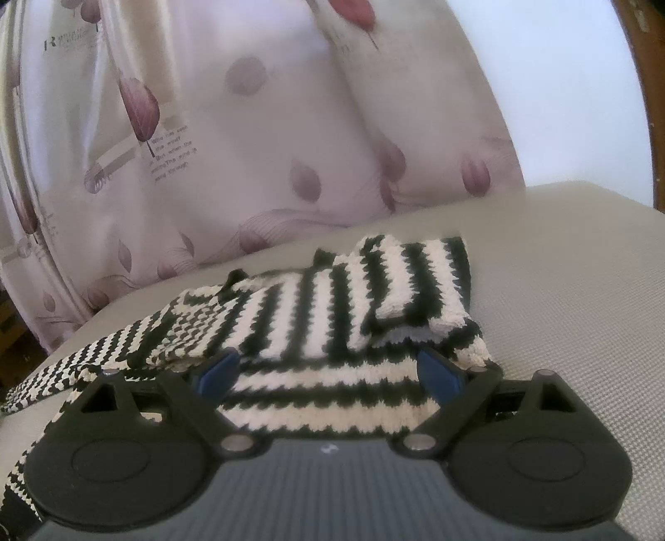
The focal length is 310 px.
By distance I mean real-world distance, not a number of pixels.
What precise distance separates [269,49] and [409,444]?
55.8 cm

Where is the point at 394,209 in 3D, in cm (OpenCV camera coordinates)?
(12.1, -11.2, 52.1)

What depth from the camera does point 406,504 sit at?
0.04 meters

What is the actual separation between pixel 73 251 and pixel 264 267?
57.5 centimetres

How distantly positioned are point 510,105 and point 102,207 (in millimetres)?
894

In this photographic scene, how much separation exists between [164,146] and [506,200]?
2.001 feet

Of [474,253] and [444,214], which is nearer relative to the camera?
[474,253]

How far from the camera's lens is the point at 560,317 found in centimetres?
18.5

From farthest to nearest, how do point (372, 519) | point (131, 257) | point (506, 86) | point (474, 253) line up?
point (131, 257), point (506, 86), point (474, 253), point (372, 519)

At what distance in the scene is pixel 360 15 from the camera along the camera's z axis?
1.119 feet

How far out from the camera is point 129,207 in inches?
23.11

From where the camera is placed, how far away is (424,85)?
0.40m

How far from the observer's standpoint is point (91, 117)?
0.49 m

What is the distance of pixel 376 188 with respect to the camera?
0.51 meters

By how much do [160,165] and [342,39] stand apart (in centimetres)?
38.5

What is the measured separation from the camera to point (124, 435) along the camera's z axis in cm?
4.8

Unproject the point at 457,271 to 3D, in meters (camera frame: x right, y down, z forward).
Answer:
(0.112, -0.002, 0.244)

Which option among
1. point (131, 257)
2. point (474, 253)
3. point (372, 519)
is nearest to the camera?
point (372, 519)

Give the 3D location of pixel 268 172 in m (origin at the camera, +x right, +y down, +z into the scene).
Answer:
(-0.100, -0.180, 0.519)

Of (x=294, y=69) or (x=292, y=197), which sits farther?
(x=292, y=197)

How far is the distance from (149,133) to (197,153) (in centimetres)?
10.2

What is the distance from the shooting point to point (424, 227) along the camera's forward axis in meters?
0.45
